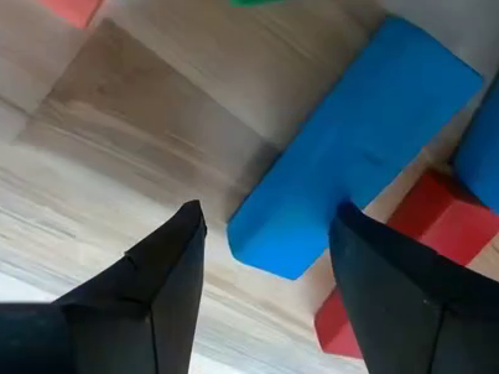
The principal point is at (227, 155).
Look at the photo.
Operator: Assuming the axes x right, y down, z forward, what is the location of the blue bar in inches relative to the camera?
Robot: 1.3, -0.1, 4.1
